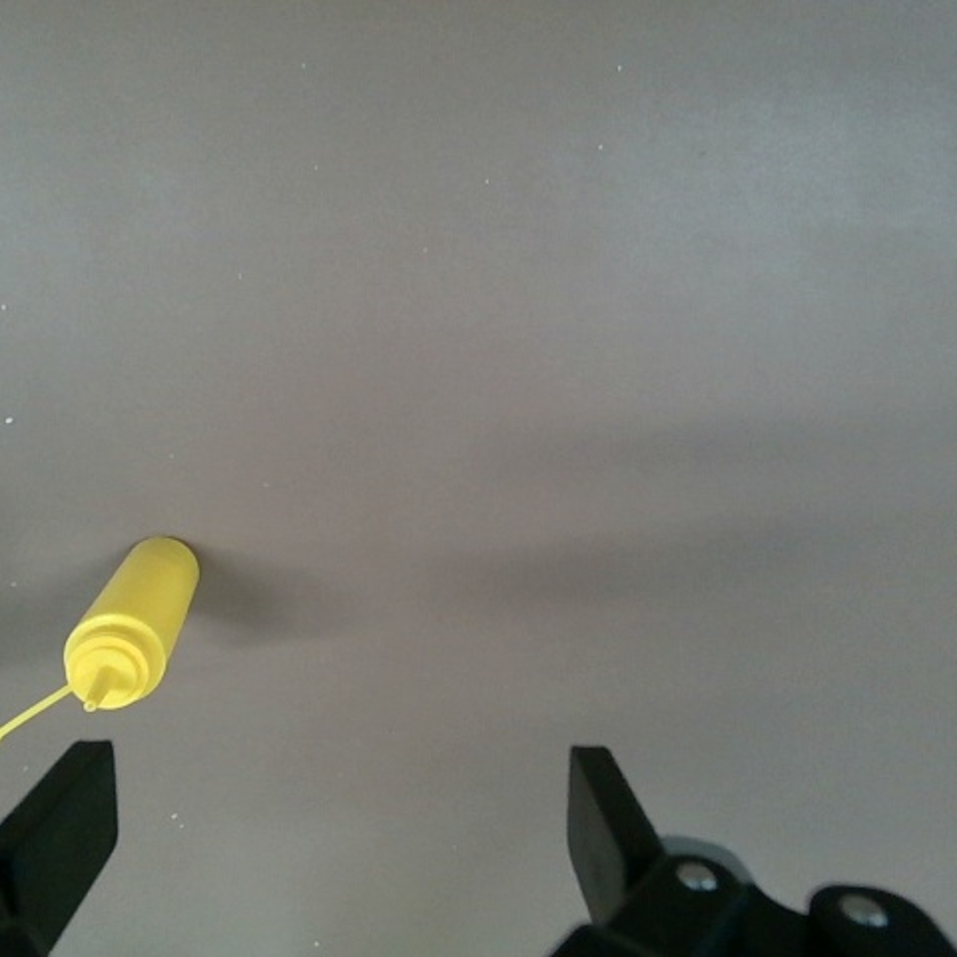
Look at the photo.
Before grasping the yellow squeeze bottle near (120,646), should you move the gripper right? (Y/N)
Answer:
N
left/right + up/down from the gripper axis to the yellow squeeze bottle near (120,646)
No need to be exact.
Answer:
left 0.12 meters, down 0.04 meters
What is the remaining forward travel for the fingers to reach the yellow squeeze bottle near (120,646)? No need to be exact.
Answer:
0.19 meters
